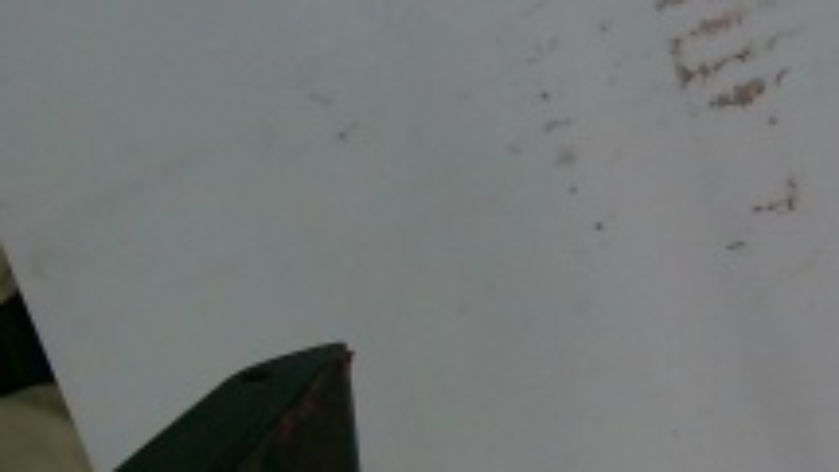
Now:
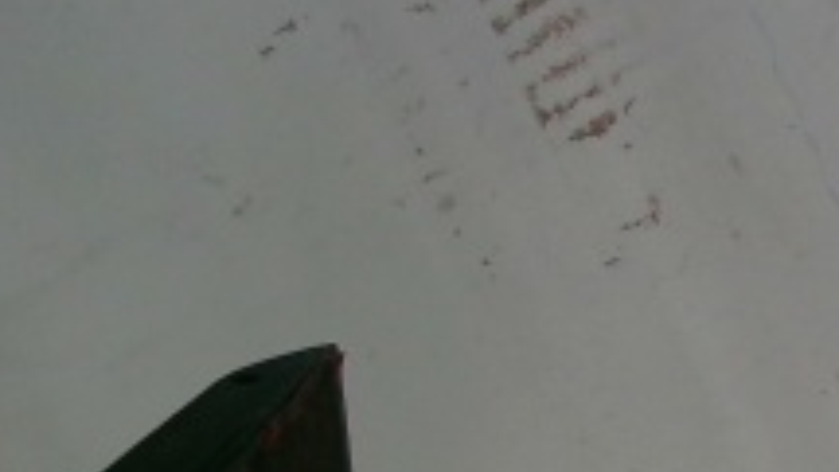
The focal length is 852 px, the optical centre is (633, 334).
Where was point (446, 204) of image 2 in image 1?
[565, 158]
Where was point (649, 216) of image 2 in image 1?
[785, 201]
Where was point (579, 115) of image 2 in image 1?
[725, 79]
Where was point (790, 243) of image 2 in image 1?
out of view
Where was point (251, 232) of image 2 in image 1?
[353, 159]
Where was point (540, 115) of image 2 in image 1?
[682, 73]
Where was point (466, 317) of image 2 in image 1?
[568, 283]
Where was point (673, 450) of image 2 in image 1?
[770, 458]
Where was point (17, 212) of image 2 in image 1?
[113, 106]
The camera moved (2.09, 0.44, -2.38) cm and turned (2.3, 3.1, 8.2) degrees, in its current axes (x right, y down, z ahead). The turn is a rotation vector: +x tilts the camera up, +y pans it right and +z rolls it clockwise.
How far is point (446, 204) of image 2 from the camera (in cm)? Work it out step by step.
Match in image 1: (565, 158)
Lens distortion: small
Corrected for the turn = (565, 158) rotated by (-2.3, -3.1, -8.2) degrees = (497, 207)
Shift in x = 497 - 446 = 51 px
Pixels from centre = 497 - 633 = -136 px
Depth = (focal length * move right - pixels from centre * move ahead) / shift = (852 * 2.09 - (-136) * (-2.38)) / 51 = (1780.68 - 323.68) / 51 = 1457 / 51 = 28.6 cm
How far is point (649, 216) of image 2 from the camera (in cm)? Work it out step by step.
Match in image 1: (785, 201)
Lens distortion: small
Corrected for the turn = (785, 201) rotated by (-2.3, -3.1, -8.2) degrees = (719, 220)
Shift in x = 719 - 649 = 70 px
Pixels from centre = 719 - 633 = 86 px
Depth = (focal length * move right - pixels from centre * move ahead) / shift = (852 * 2.09 - 86 * (-2.38)) / 70 = (1780.68 - (-204.68)) / 70 = 1985.36 / 70 = 28.4 cm
